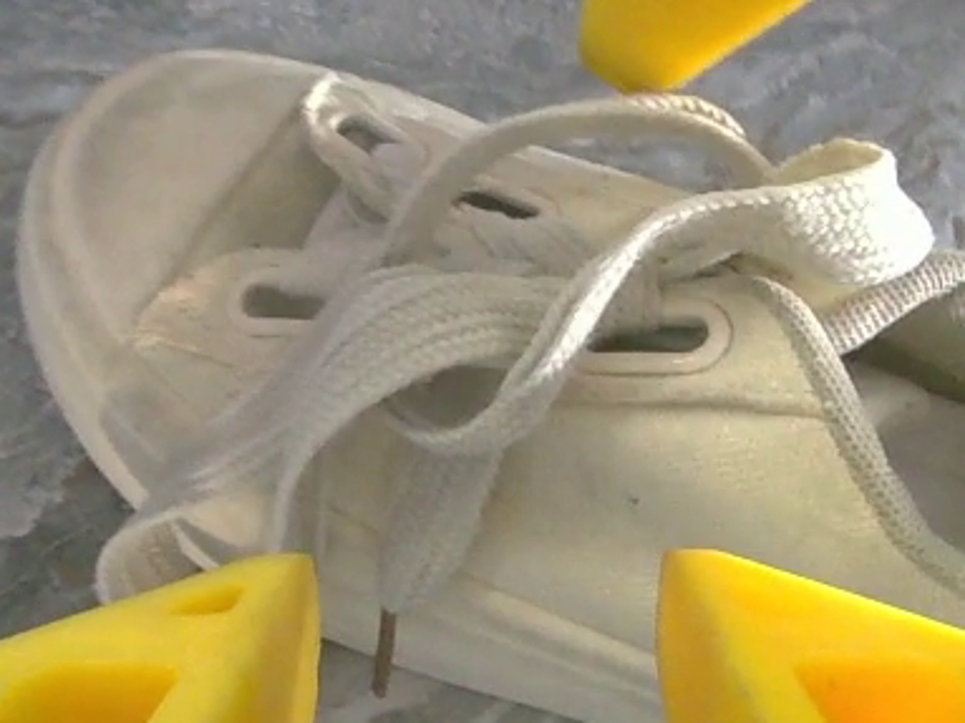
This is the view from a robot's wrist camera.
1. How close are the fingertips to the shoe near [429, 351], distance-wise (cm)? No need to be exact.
5 cm
